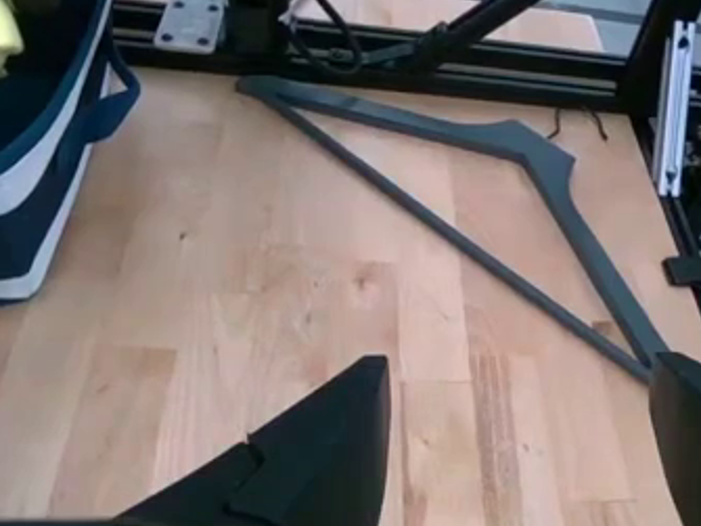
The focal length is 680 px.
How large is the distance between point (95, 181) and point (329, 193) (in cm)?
17.0

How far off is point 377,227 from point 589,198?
0.610ft

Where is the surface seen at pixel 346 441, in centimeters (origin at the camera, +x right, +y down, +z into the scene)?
(0.0, 2.1, 8.0)

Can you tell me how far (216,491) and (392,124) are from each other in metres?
0.54

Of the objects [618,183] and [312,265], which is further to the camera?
[618,183]

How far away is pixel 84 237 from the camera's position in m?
0.50

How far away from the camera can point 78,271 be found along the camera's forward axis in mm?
477

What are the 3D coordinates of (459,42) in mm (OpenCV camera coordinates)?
(97, -195, 591)

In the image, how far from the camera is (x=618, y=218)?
1.776 feet

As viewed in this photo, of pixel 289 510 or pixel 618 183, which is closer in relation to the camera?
pixel 289 510

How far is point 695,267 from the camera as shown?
19.80 inches

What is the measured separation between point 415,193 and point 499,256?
8.7 centimetres

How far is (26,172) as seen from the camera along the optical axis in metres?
0.37

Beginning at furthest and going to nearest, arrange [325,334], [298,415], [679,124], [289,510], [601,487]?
[679,124]
[325,334]
[601,487]
[298,415]
[289,510]

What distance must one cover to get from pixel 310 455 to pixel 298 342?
1.250ft

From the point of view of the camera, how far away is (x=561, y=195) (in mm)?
542

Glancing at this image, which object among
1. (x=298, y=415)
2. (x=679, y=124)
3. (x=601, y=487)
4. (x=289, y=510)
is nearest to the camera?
(x=289, y=510)

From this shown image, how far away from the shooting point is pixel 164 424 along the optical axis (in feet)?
1.35

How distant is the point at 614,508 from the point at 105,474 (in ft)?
0.95

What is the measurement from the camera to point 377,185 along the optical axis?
0.54 meters

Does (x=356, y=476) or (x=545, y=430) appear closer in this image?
(x=356, y=476)

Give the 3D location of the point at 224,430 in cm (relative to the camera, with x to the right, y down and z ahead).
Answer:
(-7.1, 9.8, 41.1)

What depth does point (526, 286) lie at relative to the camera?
1.585ft
